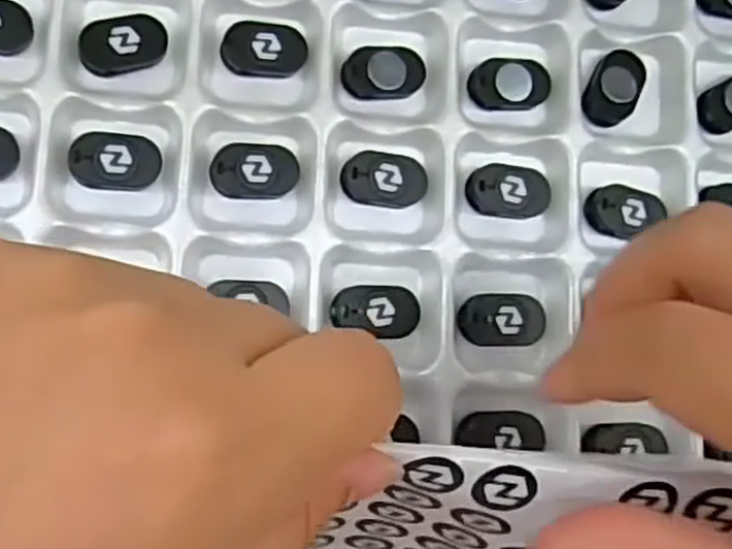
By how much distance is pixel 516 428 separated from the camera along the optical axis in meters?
0.28

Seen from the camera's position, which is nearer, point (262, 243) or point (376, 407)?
point (376, 407)

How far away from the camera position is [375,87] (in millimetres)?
280

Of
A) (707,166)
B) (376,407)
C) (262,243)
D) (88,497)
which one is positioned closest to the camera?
(88,497)

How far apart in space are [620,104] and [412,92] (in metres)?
0.08

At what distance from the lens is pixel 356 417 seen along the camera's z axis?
0.442 ft

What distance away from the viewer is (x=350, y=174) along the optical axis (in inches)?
10.75

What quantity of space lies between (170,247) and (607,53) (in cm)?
17.2

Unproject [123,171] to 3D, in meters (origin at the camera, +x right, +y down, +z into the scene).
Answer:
(-0.079, -0.034, 0.262)

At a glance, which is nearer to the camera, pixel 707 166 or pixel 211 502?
pixel 211 502

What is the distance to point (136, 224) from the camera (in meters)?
0.26

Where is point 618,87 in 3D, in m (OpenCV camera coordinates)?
(0.091, -0.068, 0.296)

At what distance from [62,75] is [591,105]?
0.18 m

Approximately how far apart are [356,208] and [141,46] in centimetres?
9.1

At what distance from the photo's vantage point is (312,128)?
271 mm

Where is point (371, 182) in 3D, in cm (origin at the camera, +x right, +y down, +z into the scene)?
(0.2, -3.1, 27.5)

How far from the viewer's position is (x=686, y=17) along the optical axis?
29.9 cm

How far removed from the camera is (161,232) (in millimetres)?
258

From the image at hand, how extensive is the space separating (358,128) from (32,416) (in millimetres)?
184

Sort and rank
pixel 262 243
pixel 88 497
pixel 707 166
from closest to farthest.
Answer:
pixel 88 497 → pixel 262 243 → pixel 707 166

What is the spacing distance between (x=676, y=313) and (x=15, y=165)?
0.20 meters

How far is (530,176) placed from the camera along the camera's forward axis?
28.6 centimetres

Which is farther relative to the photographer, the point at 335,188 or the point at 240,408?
the point at 335,188
